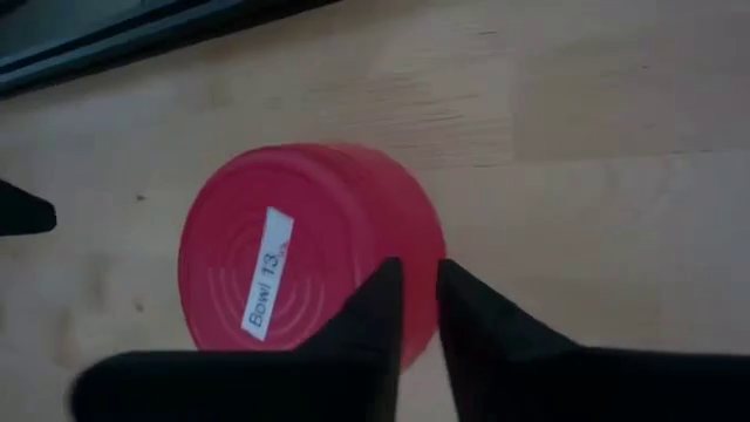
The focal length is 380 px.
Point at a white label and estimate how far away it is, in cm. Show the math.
Location: (277, 229)
Endpoints: (253, 336), (281, 213)
Span in the image = sqrt((281 - 253)**2 + (336 - 213)**2) = 126 px
Actual span ~ 4.7 cm
Distance from the camera = focal length * actual span / span in the image = 380 * 4.7 / 126 = 14.2 cm
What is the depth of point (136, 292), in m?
0.243
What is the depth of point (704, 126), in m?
0.123
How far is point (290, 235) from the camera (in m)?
0.134
